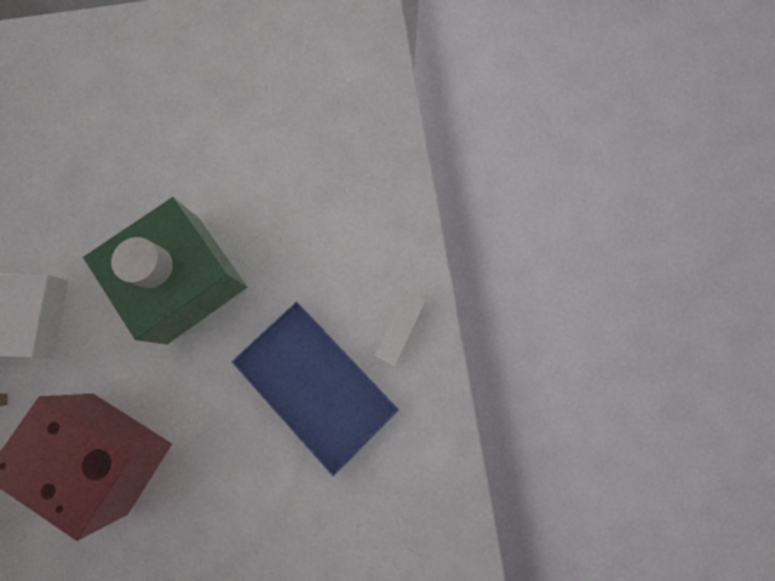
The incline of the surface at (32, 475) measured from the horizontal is 0°.
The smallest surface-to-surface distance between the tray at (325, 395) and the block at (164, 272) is 51mm.
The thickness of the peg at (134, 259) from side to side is 41mm.
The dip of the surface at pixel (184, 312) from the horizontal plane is 89°.
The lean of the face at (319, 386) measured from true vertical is 90°.
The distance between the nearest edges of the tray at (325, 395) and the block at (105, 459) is 97mm.
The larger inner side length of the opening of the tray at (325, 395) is 148mm.
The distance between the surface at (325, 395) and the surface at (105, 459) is 204mm.
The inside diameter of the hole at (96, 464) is 25mm.
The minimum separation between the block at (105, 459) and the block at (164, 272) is 78mm.
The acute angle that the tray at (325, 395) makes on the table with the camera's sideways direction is 46°.
